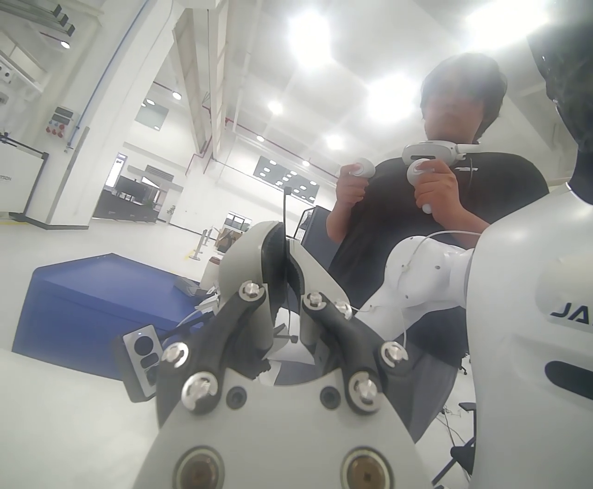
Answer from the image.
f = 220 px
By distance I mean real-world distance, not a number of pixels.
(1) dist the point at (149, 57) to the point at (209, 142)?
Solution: Roughly 4.16 m in a straight line.
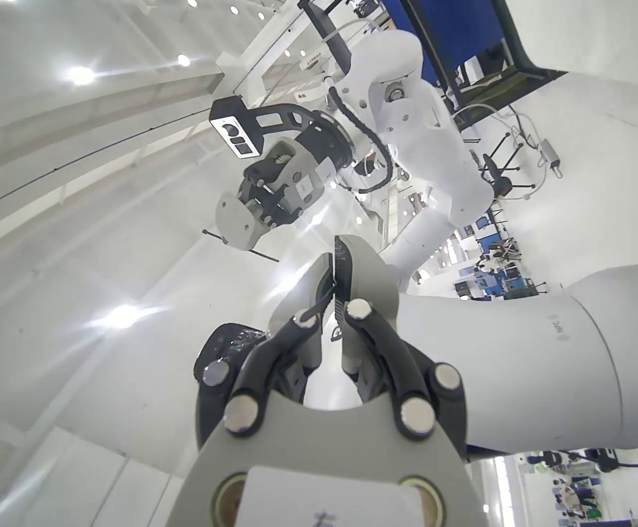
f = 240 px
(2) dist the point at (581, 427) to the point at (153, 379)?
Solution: Roughly 4.98 m in a straight line.
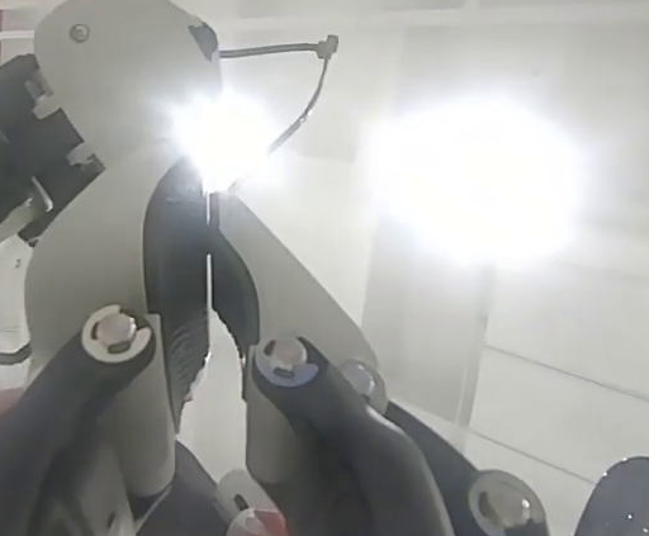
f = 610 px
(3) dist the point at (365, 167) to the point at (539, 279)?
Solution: Roughly 1.78 m in a straight line.
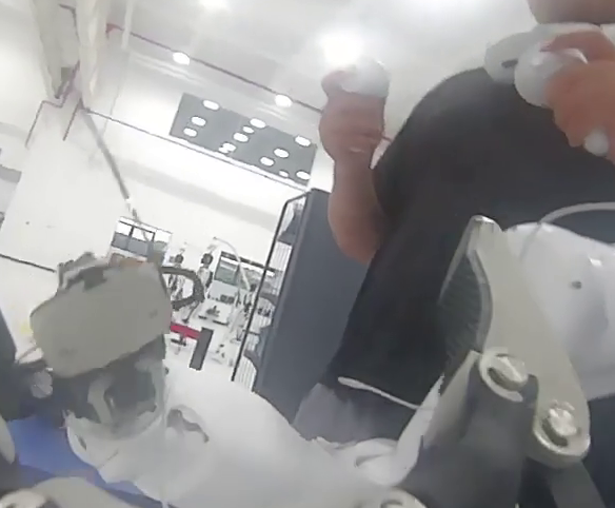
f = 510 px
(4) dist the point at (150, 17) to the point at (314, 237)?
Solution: Roughly 6.34 m in a straight line.
